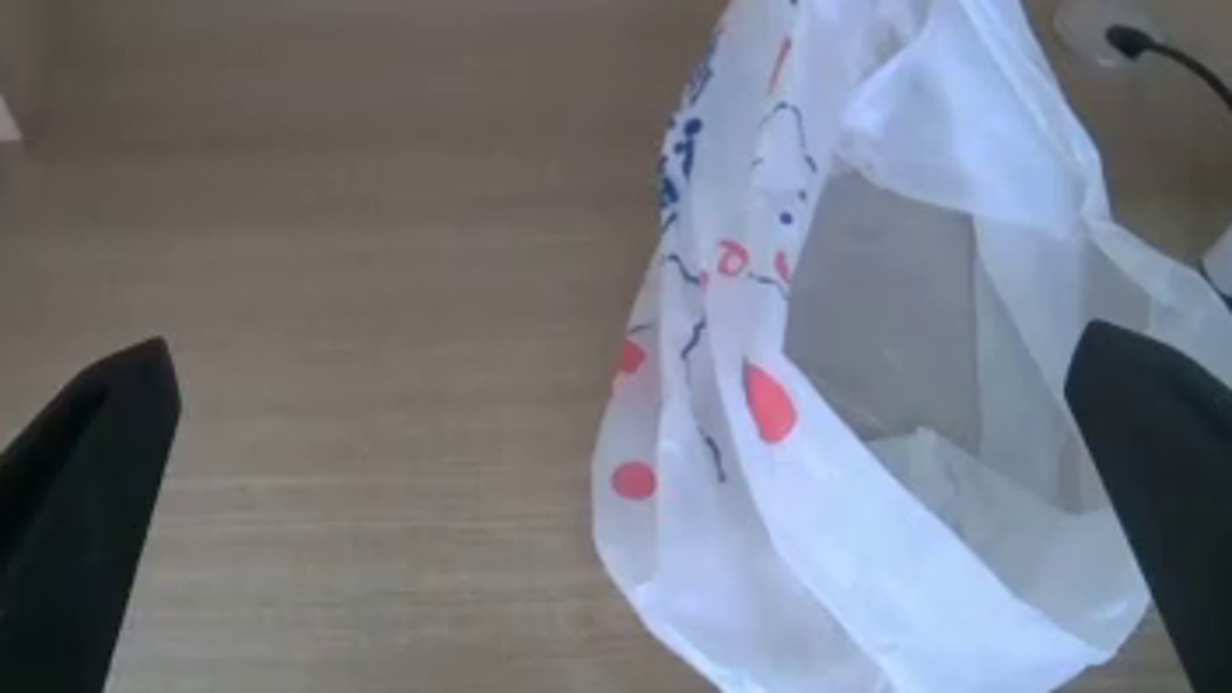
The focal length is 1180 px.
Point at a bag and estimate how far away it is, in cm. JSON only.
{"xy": [855, 523], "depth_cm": 34.0}
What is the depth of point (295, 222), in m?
0.51
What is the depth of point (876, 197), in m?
0.50
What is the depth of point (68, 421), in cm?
10.4
